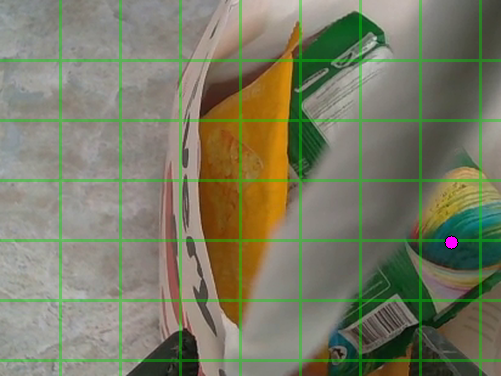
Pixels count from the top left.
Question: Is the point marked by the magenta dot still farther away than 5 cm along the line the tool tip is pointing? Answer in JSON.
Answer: {"result": true}

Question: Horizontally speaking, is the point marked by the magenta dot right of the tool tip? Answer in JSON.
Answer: {"result": true}

